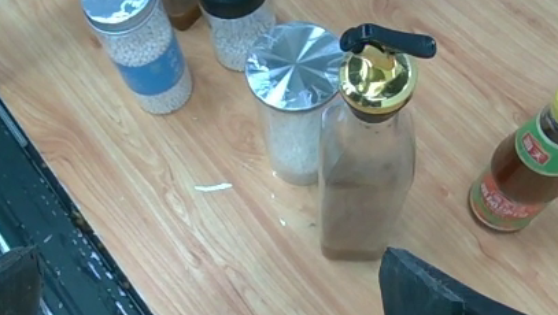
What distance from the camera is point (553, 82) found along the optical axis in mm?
551

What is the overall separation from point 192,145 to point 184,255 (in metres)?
0.105

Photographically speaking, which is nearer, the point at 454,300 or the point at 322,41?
the point at 454,300

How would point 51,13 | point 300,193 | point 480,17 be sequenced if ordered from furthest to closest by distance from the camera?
point 51,13
point 480,17
point 300,193

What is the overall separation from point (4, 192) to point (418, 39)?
448 millimetres

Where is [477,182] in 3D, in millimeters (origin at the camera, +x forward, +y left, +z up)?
(477, -155, -21)

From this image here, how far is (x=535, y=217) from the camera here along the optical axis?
459 millimetres

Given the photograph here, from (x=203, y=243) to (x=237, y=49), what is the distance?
7.07 inches

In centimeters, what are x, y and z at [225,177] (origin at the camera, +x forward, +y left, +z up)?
(53.9, 5.0, -1.9)

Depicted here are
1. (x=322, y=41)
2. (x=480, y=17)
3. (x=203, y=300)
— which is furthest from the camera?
(x=480, y=17)

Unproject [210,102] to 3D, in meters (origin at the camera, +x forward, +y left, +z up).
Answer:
(0.570, 0.067, 0.053)

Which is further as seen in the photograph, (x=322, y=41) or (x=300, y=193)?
(x=300, y=193)

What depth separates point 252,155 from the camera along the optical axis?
1.789 feet

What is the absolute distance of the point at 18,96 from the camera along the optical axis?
0.590 metres

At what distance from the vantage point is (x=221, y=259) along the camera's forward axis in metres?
0.509

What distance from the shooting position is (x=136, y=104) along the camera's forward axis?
22.65 inches

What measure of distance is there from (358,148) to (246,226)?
229mm

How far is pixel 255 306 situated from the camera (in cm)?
49.2

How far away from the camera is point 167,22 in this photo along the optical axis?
483 millimetres

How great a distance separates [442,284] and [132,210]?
45.2 cm

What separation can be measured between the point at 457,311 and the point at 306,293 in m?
0.402

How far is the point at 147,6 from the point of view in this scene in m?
0.437

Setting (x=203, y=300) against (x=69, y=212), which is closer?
(x=203, y=300)
